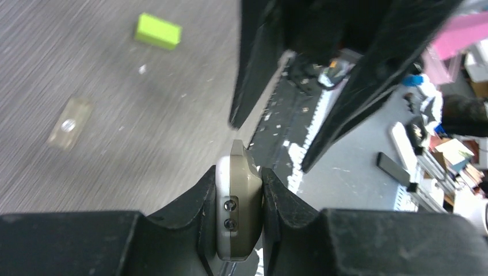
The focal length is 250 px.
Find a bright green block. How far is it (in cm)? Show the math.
Position in the image: (158, 33)
Edge pixels: (154, 45), (162, 19)
Size in pixels = √((162 − 154)² + (45 − 19)²) = 27 px
True size ≈ 3.4 cm
Distance from the camera = focal length × true size / size in pixels = 250 × 3.4 / 27 = 31.5 cm
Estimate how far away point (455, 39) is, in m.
0.706
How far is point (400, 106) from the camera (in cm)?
68.5
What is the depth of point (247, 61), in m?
0.155
